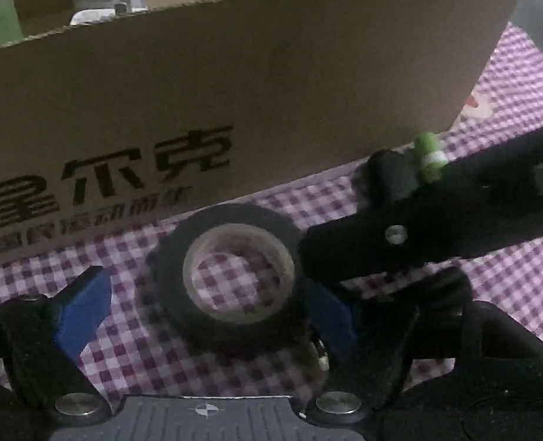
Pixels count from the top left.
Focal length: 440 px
What is the direct line distance between the point at (x=268, y=21) and the point at (x=528, y=128), in meters? Leave out the unit. 0.228
what depth is the point at (x=268, y=21) at
I need it in meters. Leave out the unit. 0.121
Give me the depth of the point at (x=481, y=19). I need it in meters. Leave out the unit. 0.166
What's the range from the camera to the point at (x=375, y=342), in meters? Leave out the unit. 0.088
Quick one: depth of the point at (x=254, y=53), in meters? Leave out the unit. 0.130
